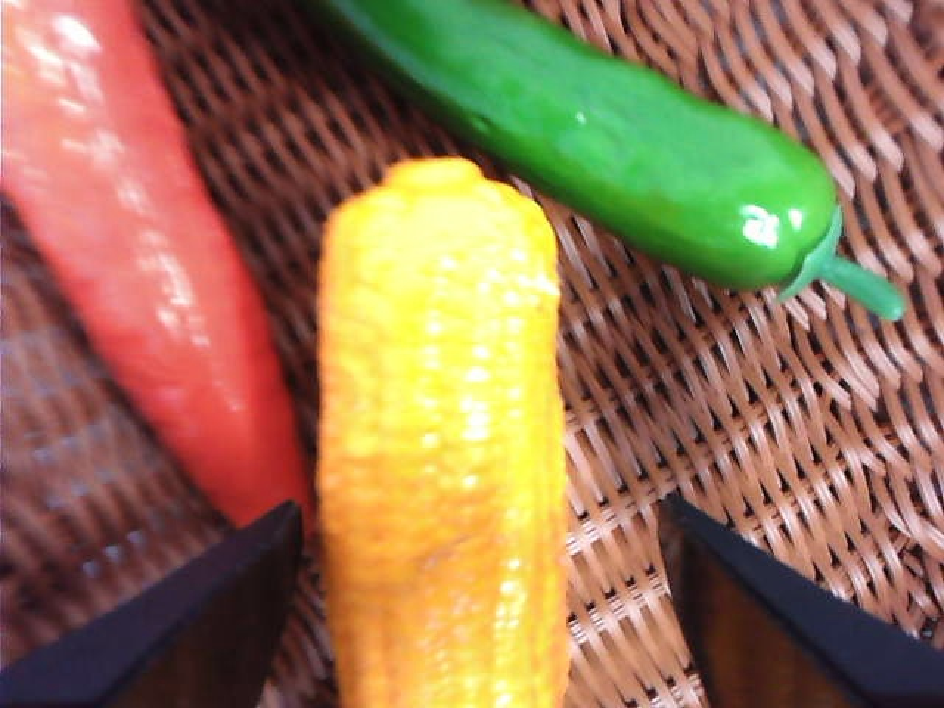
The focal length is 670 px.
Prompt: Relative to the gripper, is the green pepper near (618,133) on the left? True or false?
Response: False

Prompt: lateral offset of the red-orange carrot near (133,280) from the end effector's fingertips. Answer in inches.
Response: Left: 2.6 in

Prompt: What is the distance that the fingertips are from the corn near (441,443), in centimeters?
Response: 2.1 cm

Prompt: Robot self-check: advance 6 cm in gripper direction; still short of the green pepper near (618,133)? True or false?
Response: False

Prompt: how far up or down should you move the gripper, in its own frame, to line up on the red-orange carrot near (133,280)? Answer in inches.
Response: Up: 1.6 in

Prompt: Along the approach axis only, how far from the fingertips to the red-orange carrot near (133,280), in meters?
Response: 0.018 m

